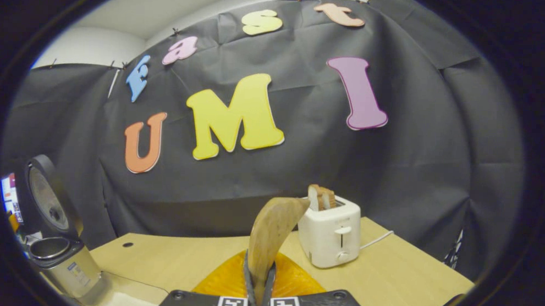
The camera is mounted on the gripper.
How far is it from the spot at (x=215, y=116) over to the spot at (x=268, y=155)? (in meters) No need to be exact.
Straight line: 0.27 meters.
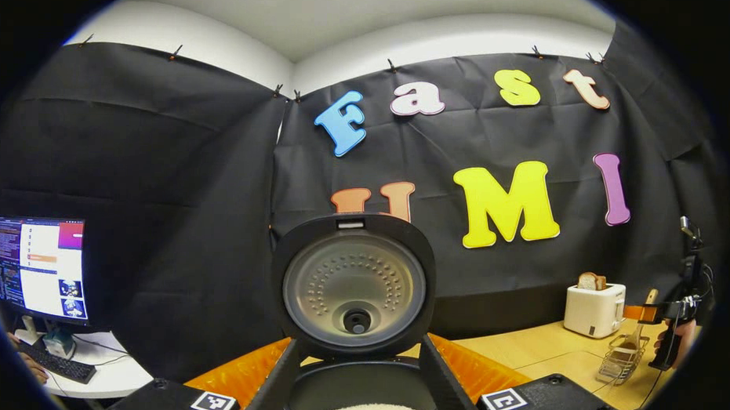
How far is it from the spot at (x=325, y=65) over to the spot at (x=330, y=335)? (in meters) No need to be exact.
Straight line: 2.01 meters.
